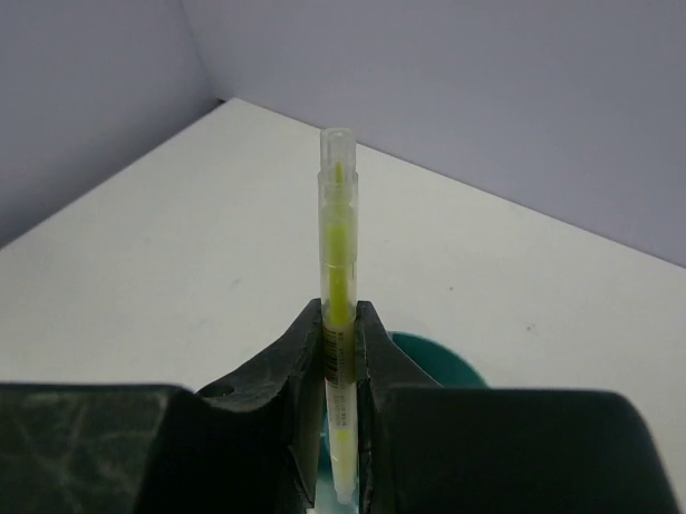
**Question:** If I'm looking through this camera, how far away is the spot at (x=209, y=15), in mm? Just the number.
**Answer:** 633

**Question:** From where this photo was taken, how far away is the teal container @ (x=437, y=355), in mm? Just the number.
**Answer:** 292

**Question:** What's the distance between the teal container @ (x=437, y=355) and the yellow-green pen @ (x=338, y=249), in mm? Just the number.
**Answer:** 204

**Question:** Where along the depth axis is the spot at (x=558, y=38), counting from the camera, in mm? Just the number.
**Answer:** 356

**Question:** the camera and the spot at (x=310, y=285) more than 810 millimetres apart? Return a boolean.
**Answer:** false

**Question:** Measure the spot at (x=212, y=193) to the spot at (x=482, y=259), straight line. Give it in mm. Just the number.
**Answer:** 348

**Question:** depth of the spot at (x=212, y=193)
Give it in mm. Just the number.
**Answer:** 573

